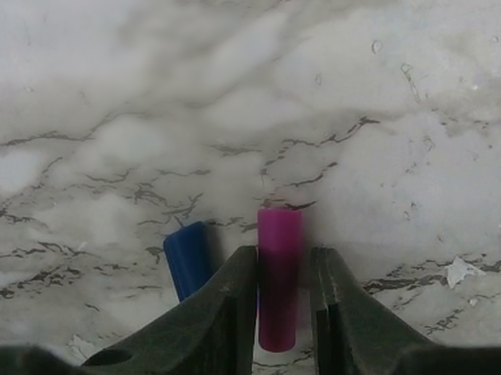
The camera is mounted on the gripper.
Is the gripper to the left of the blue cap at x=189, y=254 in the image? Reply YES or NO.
NO
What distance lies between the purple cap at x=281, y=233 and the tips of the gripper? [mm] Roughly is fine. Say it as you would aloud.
nine millimetres
